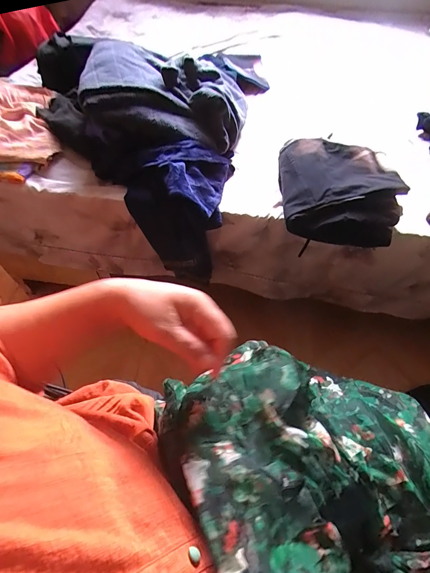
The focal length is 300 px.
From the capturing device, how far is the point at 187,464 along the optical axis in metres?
0.294

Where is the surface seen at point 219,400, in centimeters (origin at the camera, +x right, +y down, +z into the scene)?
(0.5, 13.9, 36.9)

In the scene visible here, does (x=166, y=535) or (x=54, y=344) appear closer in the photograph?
(x=166, y=535)

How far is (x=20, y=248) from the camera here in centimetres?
75.3

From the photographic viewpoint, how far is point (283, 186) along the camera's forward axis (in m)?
0.625

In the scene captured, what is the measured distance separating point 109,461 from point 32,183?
0.586 metres

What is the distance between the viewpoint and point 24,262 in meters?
0.815

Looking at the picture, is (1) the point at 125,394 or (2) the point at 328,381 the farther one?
(2) the point at 328,381

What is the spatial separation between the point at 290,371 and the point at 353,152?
537 mm

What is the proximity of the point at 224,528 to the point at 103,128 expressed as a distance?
695 mm

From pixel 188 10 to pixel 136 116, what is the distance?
1.213 meters

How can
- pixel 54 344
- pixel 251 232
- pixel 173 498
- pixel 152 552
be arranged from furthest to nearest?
pixel 251 232
pixel 54 344
pixel 173 498
pixel 152 552

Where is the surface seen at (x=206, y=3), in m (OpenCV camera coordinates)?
(-0.040, -1.369, 1.462)

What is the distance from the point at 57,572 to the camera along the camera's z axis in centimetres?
17.4

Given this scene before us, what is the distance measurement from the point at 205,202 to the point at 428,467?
0.536m

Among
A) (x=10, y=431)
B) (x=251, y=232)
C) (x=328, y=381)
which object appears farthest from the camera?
(x=251, y=232)

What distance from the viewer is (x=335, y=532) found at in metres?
0.294

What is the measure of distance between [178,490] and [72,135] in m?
0.723

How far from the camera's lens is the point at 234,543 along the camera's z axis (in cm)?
26.3

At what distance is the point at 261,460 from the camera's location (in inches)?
12.66

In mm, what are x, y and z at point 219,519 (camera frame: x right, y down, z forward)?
(4, 207, 269)

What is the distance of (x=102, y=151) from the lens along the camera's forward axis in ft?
2.210

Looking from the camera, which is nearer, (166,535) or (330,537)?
(166,535)
